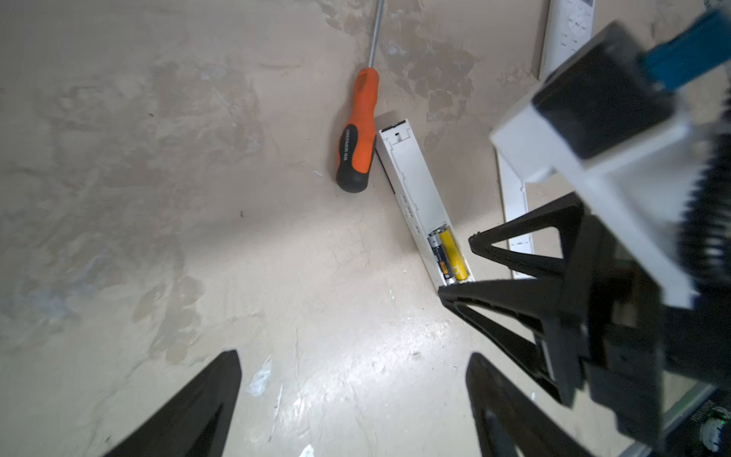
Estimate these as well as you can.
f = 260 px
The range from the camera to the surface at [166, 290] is 18.6 cm.
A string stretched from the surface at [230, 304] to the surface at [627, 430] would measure 22.8 cm.
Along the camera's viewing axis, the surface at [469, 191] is 25.7 cm out.
